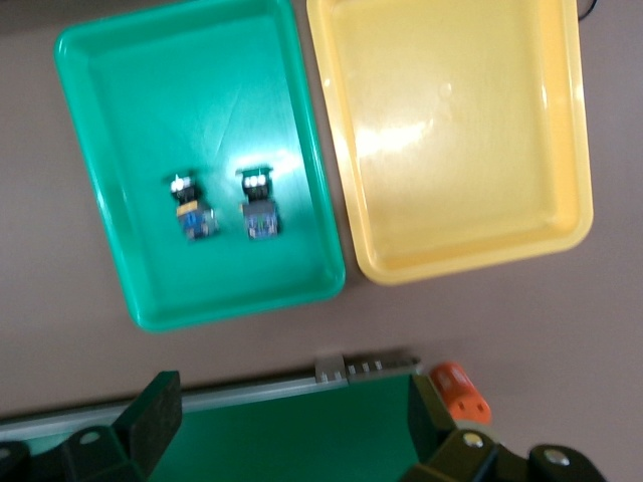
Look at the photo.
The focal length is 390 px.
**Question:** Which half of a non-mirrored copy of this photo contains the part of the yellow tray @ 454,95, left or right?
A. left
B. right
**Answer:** B. right

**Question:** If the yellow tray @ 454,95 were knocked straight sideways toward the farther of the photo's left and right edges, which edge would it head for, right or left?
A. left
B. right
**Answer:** A. left

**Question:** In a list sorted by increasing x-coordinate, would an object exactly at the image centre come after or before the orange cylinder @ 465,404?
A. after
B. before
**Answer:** B. before

